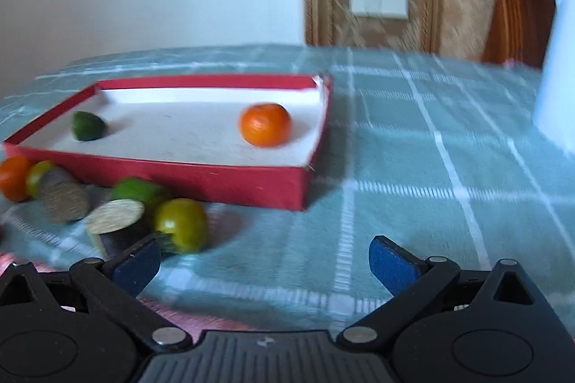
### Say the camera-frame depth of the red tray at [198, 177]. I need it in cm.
Roughly 20.9 cm from the viewpoint.

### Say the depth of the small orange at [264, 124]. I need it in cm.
Roughly 26.9 cm from the viewpoint.

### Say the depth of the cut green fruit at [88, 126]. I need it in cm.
Roughly 30.4 cm from the viewpoint.

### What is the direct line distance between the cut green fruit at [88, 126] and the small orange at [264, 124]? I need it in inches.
Close to 7.4 in.

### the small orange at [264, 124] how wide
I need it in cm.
Best guess: 4.5 cm.

